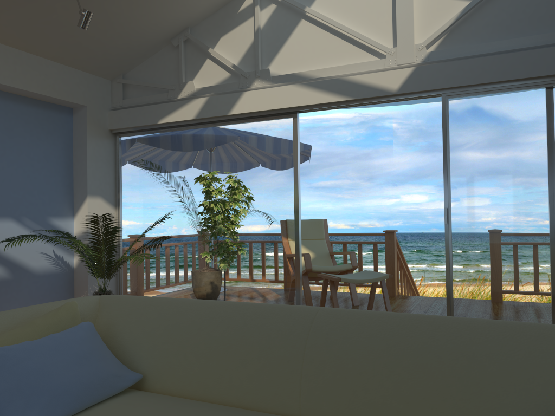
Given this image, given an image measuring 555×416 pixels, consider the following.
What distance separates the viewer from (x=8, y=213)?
4.40 m

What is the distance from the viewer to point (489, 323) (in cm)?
156

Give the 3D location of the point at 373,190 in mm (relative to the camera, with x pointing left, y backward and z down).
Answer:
(-2112, -10550, -387)

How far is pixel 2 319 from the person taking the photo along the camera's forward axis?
182cm

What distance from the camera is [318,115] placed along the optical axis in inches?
423

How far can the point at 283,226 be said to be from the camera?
14.7 ft

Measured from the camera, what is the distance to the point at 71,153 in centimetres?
505

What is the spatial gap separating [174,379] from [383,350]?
0.82m

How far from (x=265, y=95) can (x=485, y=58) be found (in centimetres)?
187

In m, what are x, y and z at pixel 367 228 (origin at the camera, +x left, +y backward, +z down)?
(-1.97, -10.56, 0.45)

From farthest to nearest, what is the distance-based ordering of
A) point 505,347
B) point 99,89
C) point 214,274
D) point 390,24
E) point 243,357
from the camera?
point 99,89
point 214,274
point 390,24
point 243,357
point 505,347

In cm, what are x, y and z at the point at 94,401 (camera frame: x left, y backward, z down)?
(63, -165, 67)

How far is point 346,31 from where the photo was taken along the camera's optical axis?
4160 mm

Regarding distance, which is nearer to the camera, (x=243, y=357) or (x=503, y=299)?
(x=243, y=357)

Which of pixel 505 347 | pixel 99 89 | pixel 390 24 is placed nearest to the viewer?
pixel 505 347

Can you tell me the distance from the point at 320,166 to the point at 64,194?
21.7ft

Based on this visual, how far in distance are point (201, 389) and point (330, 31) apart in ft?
11.3

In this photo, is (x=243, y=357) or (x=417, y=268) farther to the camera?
(x=417, y=268)

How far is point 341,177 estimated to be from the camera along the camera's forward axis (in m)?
10.7

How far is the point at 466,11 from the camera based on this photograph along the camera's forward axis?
3.75 m

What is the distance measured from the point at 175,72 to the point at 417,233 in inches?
273

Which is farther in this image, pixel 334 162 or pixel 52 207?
pixel 334 162

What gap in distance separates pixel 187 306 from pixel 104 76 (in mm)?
3953
